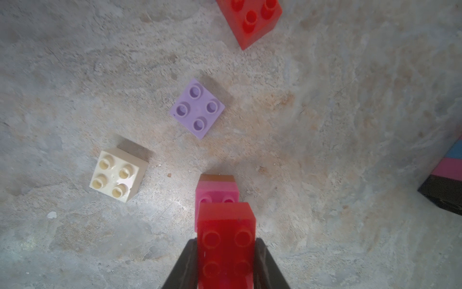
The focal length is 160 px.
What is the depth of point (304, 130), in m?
0.150
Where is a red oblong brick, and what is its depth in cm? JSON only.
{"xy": [226, 240], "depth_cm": 8.3}
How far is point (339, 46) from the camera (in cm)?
14.0
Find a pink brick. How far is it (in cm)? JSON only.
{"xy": [216, 192], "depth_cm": 12.2}
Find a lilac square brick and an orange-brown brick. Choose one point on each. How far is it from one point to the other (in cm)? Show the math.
Lilac square brick: pixel (197, 108), depth: about 12.6 cm
Orange-brown brick: pixel (217, 178), depth: about 14.4 cm
Gap across the image: about 5.5 cm
Depth gap = 14.4 - 12.6 = 1.8 cm
Distance = sqrt(gap across the image^2 + depth gap^2) = sqrt(5.5^2 + 1.8^2) = 5.8 cm
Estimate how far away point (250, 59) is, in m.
0.140
